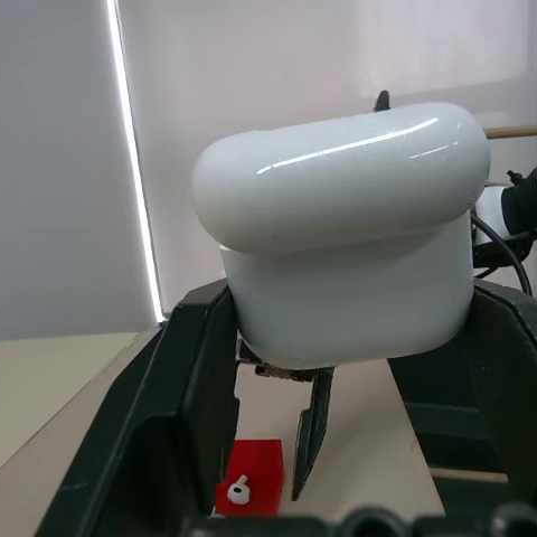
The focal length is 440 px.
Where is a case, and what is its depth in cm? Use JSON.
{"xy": [345, 235], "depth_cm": 7.6}
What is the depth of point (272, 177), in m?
0.072
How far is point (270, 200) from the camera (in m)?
0.072
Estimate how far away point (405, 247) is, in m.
0.082
